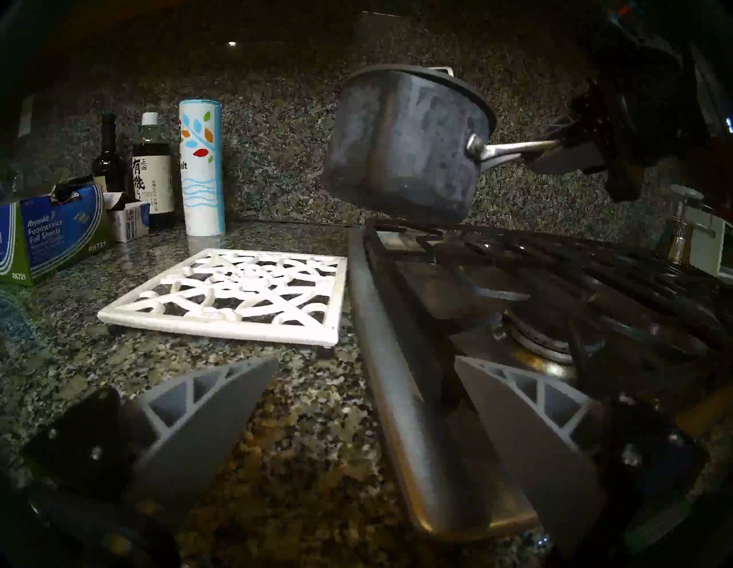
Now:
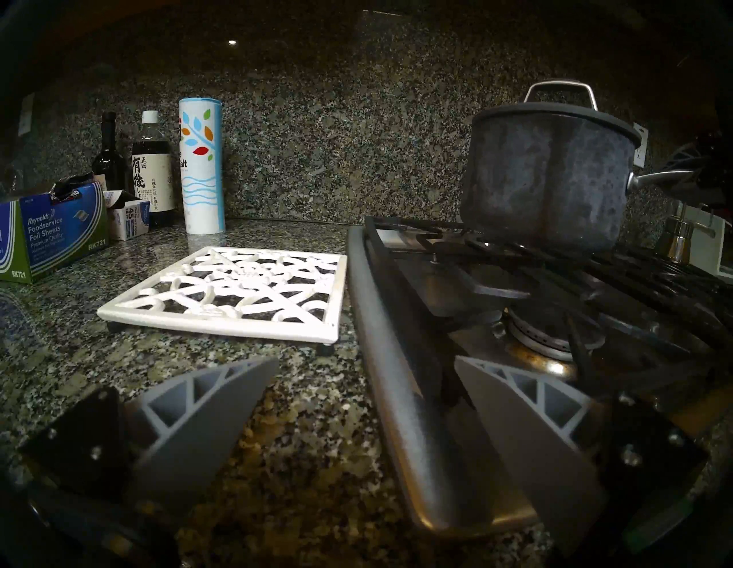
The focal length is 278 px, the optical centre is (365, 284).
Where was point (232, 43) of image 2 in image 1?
[231, 44]
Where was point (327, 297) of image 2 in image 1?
[327, 299]
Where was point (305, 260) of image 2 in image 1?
[305, 262]
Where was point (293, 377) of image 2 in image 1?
[294, 380]
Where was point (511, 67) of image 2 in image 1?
[511, 69]
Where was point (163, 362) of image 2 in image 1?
[164, 364]
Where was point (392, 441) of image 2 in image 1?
[393, 444]
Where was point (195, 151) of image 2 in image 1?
[195, 153]
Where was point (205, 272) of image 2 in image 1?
[205, 274]
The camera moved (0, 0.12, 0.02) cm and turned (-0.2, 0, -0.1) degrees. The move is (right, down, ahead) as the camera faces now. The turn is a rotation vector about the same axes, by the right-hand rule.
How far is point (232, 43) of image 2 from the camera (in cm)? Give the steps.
Match in image 1: (231, 44)
Lens distortion: too large to triangulate
Depth ≈ 43.8 cm
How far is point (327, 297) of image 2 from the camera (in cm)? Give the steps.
Match in image 1: (327, 299)
Lens distortion: small
Corrected for the turn = (327, 299) rotated by (0.2, 0, 0.1) degrees = (327, 298)
Parallax in y = 298 − 297 = 1 px, too small to triangulate
Depth ≈ 23.3 cm
